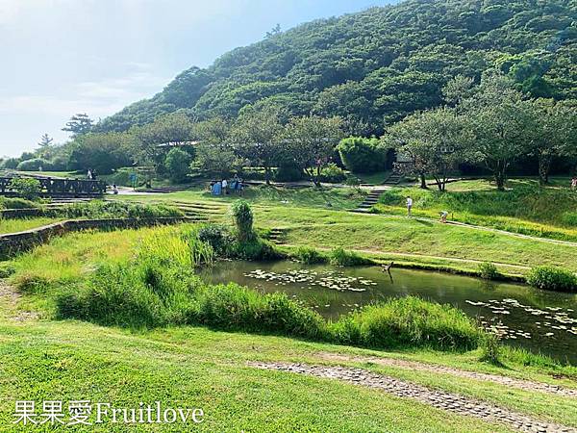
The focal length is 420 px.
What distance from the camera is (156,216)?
2556 centimetres

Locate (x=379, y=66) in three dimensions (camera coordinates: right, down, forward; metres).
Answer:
(16.80, -27.64, 78.25)

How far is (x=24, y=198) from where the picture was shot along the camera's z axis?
27.3 metres

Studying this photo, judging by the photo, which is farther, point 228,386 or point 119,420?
point 228,386

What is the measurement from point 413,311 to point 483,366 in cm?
248

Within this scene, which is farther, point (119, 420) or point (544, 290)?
point (544, 290)

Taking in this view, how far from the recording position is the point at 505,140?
30375 mm

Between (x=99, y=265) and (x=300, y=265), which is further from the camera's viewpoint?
(x=300, y=265)

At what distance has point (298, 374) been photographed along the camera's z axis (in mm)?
7012

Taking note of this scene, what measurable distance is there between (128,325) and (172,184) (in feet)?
122

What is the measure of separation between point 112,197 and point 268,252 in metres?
18.6

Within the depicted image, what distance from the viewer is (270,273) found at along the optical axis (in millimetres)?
18688

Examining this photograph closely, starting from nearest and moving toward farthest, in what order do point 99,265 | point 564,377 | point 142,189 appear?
point 564,377 → point 99,265 → point 142,189

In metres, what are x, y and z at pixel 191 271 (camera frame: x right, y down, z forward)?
(-3.42, 1.96, 14.98)

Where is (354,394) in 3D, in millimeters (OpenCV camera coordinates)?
(991, 2684, 6371)

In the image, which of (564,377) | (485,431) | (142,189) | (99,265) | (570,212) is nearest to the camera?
(485,431)

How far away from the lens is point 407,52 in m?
79.6

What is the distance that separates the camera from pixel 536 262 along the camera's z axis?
60.5ft

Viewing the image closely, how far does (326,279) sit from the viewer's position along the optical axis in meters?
17.5

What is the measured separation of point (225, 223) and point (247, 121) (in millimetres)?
21113

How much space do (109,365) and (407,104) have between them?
55.4m

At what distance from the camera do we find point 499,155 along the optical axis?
99.3 feet

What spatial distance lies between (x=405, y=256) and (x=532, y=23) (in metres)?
70.6
